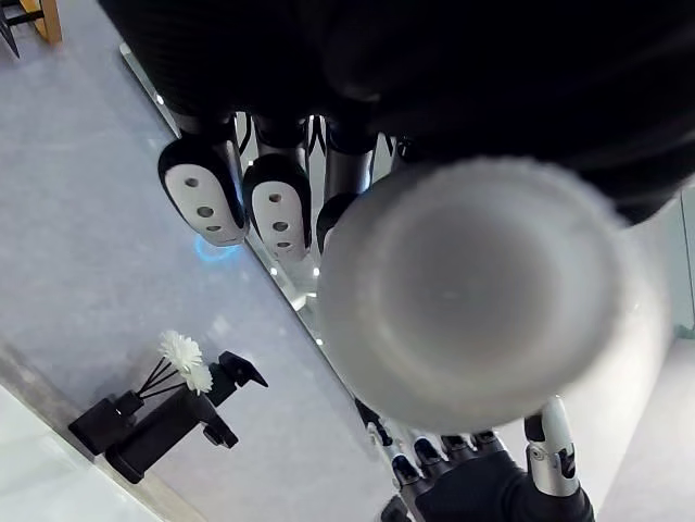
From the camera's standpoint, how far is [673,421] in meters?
1.11

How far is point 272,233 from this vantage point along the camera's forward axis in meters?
0.12

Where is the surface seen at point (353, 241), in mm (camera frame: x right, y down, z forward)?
(-1, -7, 79)

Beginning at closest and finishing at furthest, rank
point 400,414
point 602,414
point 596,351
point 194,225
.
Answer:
point 596,351 < point 400,414 < point 194,225 < point 602,414

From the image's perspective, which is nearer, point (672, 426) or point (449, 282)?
point (449, 282)

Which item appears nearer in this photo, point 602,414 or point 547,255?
point 547,255

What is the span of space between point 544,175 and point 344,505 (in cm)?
68.1

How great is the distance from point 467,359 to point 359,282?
0.03 meters

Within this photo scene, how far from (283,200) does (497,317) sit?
0.234ft

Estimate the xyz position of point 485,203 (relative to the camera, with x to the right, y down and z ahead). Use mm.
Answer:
(27, -14, 69)

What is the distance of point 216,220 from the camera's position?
113mm

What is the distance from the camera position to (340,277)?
0.275 feet

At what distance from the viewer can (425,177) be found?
2.81 inches

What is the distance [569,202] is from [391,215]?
35mm

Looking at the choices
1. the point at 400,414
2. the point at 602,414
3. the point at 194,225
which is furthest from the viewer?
the point at 602,414

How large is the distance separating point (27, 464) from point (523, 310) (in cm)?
46.3

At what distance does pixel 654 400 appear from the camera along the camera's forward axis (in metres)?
1.19

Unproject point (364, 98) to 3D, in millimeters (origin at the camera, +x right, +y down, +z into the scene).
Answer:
(1, -31, 59)

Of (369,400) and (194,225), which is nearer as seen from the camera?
(369,400)

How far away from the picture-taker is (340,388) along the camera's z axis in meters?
0.58

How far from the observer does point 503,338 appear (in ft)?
0.21

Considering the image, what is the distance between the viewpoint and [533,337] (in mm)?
63
